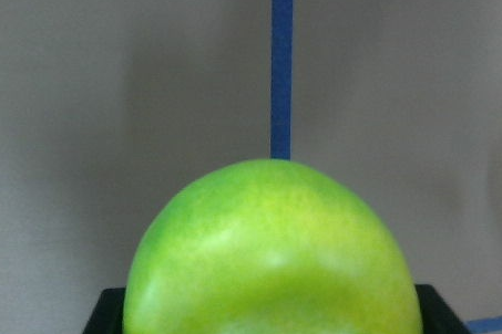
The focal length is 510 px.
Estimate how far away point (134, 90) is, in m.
0.23
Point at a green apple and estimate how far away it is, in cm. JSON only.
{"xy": [269, 278], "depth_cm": 12.2}
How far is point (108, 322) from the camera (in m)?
0.13
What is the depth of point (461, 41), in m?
0.24
